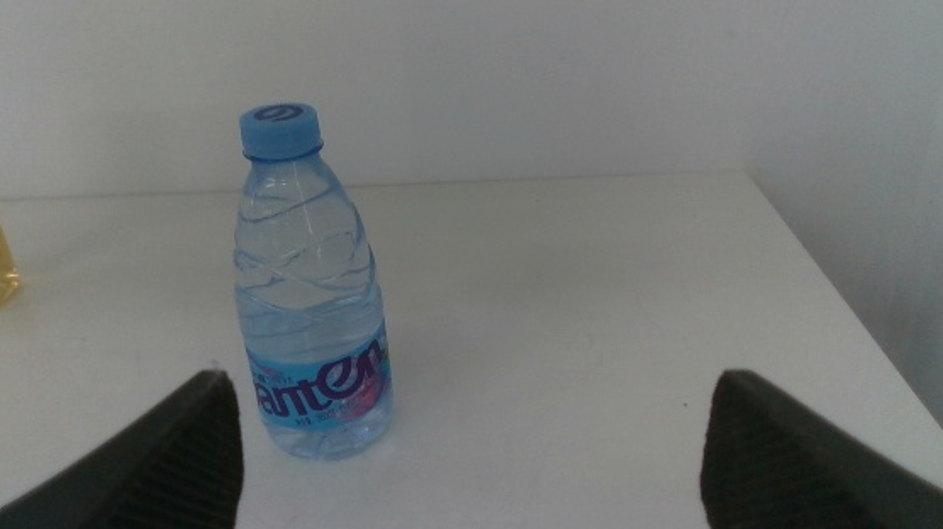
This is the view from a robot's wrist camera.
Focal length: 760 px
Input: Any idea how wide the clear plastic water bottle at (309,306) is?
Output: 2.4 in
